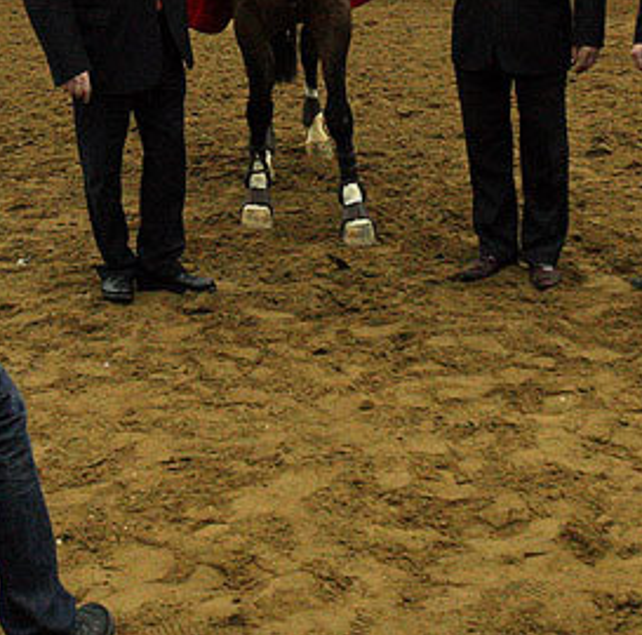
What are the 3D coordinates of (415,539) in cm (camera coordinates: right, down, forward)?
(21, 51, 316)

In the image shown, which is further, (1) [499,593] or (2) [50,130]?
(2) [50,130]

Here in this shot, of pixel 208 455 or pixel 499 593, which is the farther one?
pixel 208 455

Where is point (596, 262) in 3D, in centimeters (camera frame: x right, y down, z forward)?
(101, -21, 500)

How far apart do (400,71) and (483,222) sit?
3952mm

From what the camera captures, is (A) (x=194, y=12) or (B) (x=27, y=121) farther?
(B) (x=27, y=121)

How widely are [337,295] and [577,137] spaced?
2.55m

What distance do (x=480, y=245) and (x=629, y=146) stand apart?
2006 mm

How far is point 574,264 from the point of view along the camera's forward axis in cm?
499

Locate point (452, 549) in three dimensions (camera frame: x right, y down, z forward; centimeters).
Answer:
(29, 52, 311)

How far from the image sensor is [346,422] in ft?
12.4

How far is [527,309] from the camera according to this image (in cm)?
457

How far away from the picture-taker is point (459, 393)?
12.9ft

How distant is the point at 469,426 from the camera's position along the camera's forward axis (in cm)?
373

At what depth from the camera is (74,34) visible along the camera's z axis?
426 cm

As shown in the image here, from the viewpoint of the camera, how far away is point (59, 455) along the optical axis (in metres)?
3.57

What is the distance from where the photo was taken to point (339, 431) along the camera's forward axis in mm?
3713

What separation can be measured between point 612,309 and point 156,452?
1754mm

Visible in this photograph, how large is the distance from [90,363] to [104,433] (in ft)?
1.78

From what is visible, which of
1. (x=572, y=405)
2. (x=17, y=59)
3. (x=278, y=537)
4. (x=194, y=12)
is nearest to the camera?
(x=278, y=537)

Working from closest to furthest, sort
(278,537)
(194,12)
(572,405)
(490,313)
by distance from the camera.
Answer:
(278,537) < (572,405) < (490,313) < (194,12)

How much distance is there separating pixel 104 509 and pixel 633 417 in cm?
148

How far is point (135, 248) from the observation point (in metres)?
5.33
